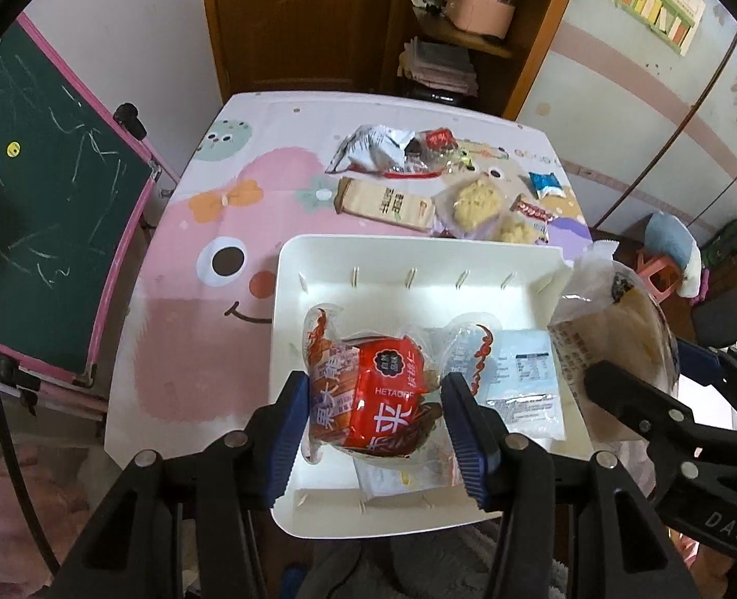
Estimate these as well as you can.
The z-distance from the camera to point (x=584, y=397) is 5in.
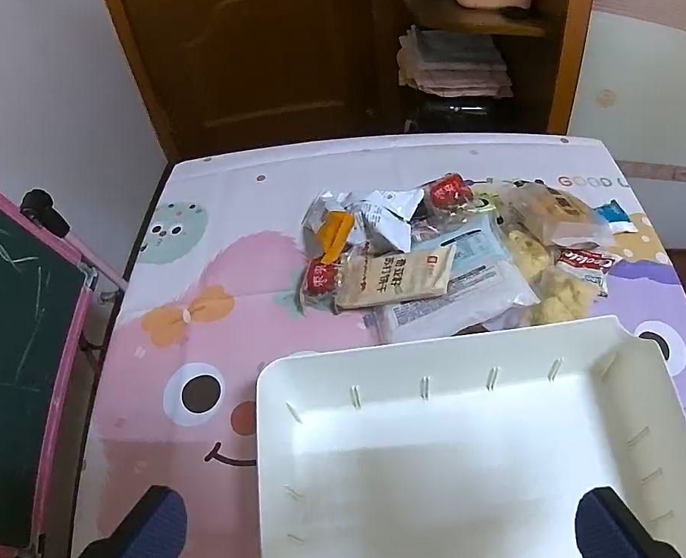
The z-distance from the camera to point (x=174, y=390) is 17in.
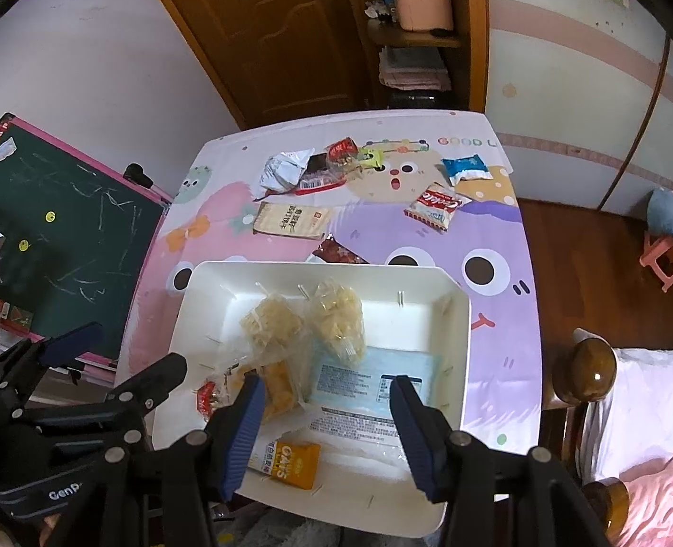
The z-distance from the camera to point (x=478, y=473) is 2in.
